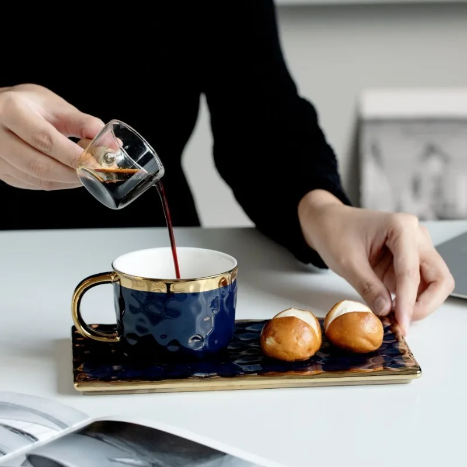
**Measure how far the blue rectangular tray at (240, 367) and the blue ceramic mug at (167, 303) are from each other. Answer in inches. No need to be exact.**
3 in

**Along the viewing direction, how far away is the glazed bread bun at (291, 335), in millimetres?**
753 mm

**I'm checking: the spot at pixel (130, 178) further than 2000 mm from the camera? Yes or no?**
no

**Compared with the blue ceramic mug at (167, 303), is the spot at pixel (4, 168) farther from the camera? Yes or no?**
yes

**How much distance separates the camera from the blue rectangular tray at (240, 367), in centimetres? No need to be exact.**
74 cm

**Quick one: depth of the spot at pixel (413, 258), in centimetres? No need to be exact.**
89 cm

